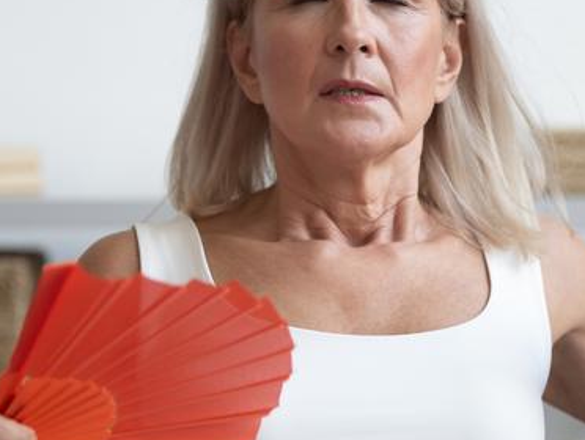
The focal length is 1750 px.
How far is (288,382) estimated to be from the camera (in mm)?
1642

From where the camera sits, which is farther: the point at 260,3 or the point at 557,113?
the point at 557,113

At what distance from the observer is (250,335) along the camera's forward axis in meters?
1.51

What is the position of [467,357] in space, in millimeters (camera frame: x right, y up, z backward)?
(171, -134, -1700)

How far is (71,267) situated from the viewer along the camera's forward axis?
1.37m

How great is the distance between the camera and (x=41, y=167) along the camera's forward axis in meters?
4.08

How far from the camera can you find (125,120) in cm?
410

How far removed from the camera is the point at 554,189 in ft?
6.49

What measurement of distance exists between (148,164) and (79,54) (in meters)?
0.30

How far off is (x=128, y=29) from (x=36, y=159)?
1.37 ft

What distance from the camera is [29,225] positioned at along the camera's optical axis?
376 cm

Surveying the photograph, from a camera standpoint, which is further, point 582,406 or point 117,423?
point 582,406

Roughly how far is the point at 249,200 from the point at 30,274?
1808 mm

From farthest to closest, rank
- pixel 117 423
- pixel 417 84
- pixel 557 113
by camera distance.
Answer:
pixel 557 113 > pixel 417 84 > pixel 117 423

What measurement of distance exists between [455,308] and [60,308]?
0.50 metres

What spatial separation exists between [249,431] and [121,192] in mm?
2601

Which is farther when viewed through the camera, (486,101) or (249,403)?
(486,101)

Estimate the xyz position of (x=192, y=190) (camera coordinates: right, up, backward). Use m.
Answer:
(-0.11, 0.03, -1.91)

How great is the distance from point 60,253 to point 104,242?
245 centimetres

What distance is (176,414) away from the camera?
1.51 meters

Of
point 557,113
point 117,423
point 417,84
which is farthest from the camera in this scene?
point 557,113

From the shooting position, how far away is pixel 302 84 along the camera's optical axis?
5.64 ft

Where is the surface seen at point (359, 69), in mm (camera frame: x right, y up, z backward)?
(65, 145, -1692)
